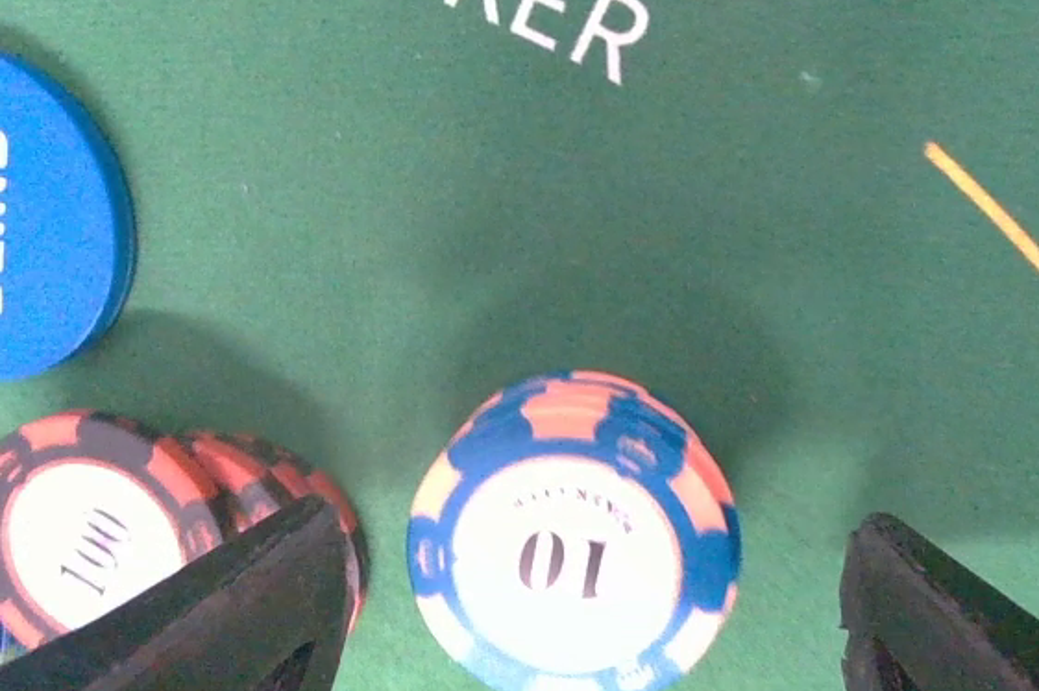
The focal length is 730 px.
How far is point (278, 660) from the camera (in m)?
0.077
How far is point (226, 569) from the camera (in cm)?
6.8
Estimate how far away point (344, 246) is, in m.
0.100
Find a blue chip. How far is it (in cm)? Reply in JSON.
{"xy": [67, 226], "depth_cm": 10.0}
